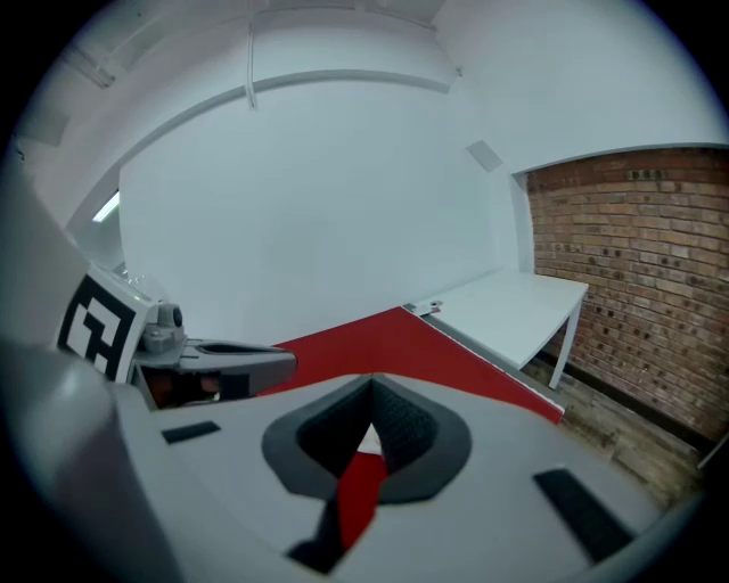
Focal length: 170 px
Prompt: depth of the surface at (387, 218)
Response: Around 87.4 centimetres

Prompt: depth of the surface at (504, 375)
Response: Around 35.8 centimetres

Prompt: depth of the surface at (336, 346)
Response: Around 71.5 centimetres

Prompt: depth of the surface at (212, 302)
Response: Around 73.5 centimetres

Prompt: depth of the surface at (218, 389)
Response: Around 8.0 centimetres

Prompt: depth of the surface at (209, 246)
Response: Around 68.6 centimetres

